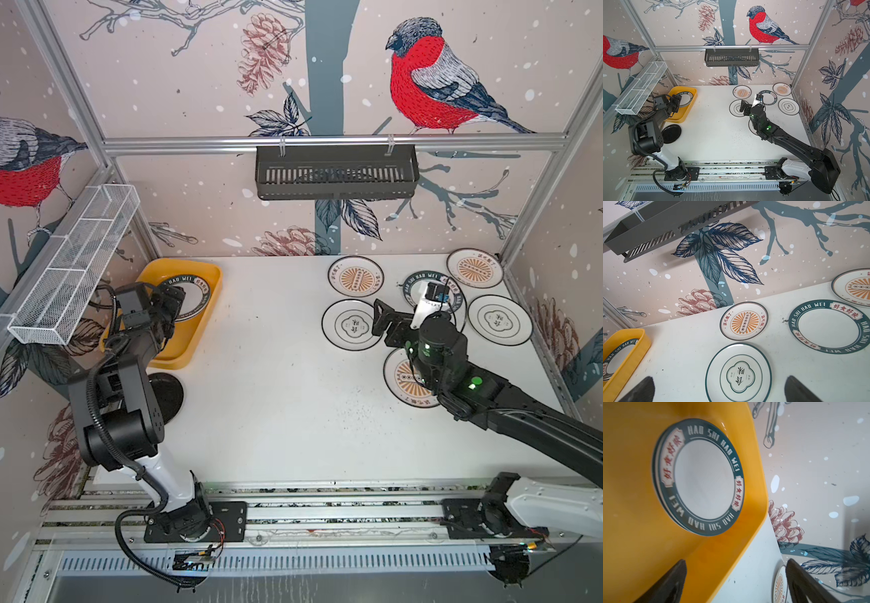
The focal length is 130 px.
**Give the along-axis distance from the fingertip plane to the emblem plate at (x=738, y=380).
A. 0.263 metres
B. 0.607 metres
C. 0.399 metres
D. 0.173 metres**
D

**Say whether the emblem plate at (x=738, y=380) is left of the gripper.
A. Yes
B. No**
B

